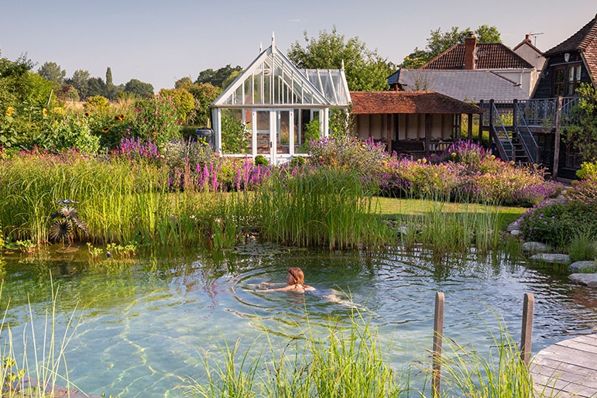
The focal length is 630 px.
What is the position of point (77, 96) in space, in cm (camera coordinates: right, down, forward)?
(-1777, -823, 5012)

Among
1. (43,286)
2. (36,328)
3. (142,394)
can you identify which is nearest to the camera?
(142,394)

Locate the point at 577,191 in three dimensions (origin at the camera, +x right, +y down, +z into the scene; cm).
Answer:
(543, -14, 1247)

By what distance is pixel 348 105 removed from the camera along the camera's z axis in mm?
24660

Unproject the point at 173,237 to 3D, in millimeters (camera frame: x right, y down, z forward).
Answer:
(-2130, 654, 10651)

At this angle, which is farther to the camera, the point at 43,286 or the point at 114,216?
the point at 114,216

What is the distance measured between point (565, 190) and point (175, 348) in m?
9.66

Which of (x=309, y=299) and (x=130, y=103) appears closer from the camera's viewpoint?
(x=309, y=299)

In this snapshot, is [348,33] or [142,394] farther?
[348,33]

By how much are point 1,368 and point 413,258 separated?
7484 millimetres

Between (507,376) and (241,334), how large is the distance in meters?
3.97

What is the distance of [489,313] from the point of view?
7.70m

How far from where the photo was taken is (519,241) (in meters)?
11.4

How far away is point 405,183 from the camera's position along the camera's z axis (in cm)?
1698

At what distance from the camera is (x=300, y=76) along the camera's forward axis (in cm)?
2312

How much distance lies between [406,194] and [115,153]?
7.29 m

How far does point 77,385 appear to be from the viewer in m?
5.53

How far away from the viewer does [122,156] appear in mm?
12789

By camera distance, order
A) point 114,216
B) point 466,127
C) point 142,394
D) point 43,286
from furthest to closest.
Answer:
point 466,127 → point 114,216 → point 43,286 → point 142,394

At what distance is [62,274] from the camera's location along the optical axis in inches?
362

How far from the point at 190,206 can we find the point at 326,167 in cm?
256

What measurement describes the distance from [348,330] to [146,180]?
5.20m

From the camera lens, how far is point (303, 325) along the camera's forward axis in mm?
7191
